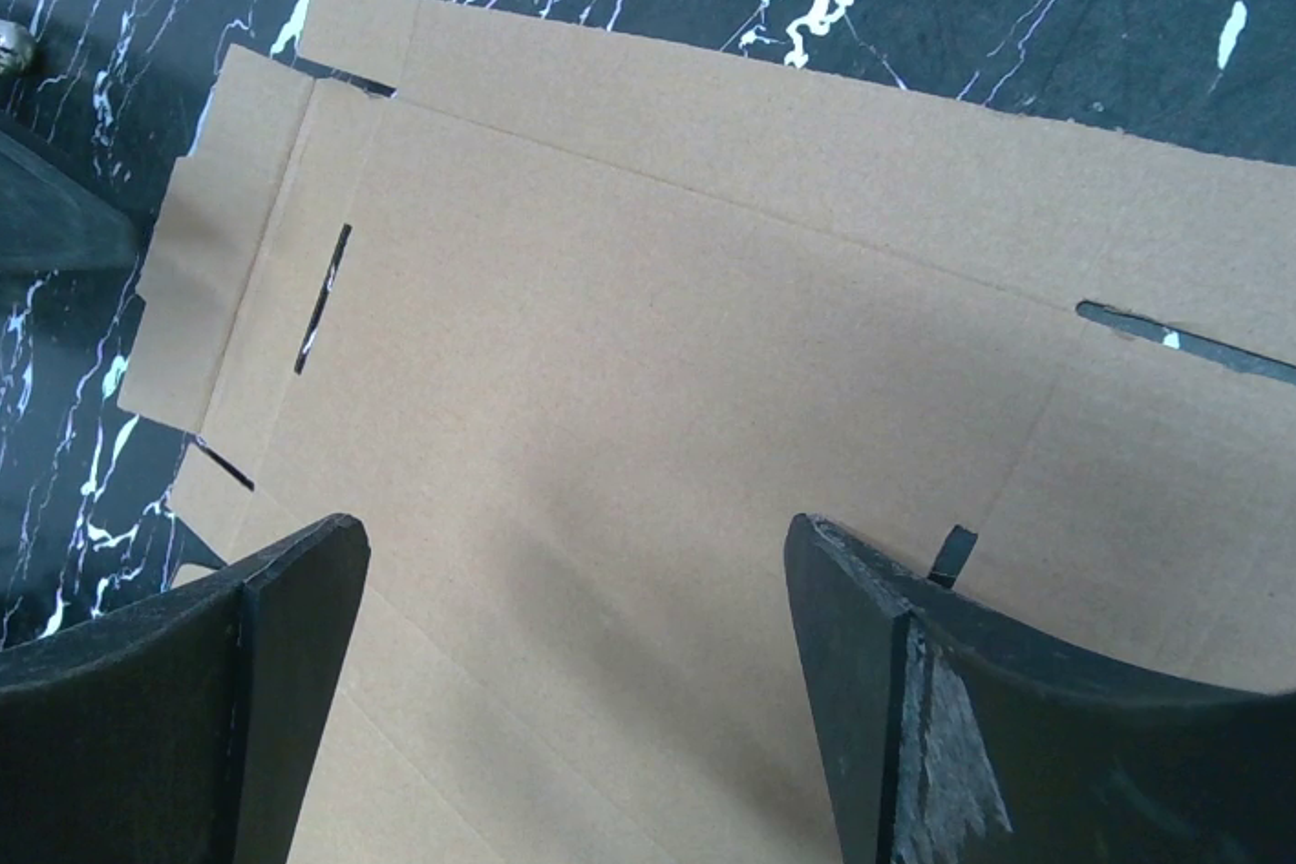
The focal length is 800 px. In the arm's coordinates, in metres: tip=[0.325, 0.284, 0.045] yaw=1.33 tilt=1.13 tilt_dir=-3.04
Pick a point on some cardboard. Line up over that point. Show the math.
Cardboard: at (715, 276)
Spot straight below the gripper: (653, 535)
Gap right in the picture ~ 0.017 m
Gap up in the picture ~ 0.055 m
Picture right, in the arm's axes = (cos(yaw), sin(yaw)) = (cos(1.33), sin(1.33)) = (0.238, 0.971)
Picture up, in the arm's axes = (-sin(yaw), cos(yaw)) = (-0.971, 0.238)
Move = gap right * picture right + gap up * picture up = 0.017 * (0.238, 0.971) + 0.055 * (-0.971, 0.238) = (-0.049, 0.030) m
Goal = tip + move = (0.325, 0.284) + (-0.049, 0.030) = (0.276, 0.314) m
Length of the move = sqrt((-0.049)**2 + 0.030**2) = 0.057 m
Lined up before moving (within 0.02 m)? 0.057 >= 0.02, so no
